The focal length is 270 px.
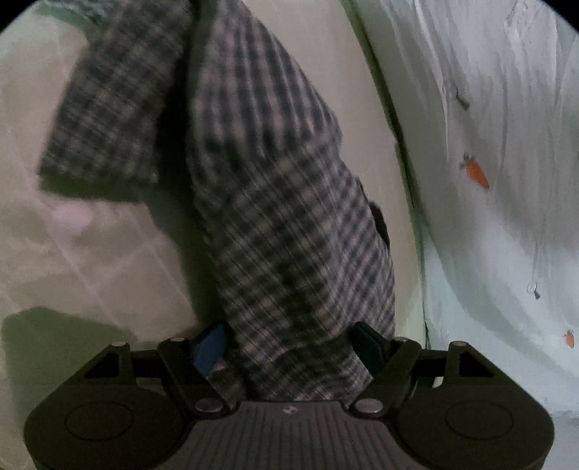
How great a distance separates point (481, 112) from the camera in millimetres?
299

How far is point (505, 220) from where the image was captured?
14.89 inches

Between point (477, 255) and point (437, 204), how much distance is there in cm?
14.3

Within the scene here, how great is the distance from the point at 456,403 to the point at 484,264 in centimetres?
54.6

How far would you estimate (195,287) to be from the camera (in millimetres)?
162

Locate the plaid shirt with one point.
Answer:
(275, 203)

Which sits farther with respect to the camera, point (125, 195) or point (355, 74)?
point (355, 74)

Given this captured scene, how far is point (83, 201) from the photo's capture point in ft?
0.348

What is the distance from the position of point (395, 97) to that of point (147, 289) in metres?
0.446

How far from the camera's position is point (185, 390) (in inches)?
2.54

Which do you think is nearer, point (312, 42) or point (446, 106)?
point (312, 42)

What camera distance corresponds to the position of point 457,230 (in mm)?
453

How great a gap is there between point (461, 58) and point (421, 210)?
0.306m

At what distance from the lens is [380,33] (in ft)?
0.999

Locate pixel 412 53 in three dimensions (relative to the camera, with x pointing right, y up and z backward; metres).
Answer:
(0.192, 0.313, -0.301)

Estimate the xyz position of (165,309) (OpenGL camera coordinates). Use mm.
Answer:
(-73, -32, -148)

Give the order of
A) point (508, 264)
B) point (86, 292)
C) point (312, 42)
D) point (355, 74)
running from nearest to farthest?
point (86, 292)
point (312, 42)
point (355, 74)
point (508, 264)

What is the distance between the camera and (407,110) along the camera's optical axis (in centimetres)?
37.3
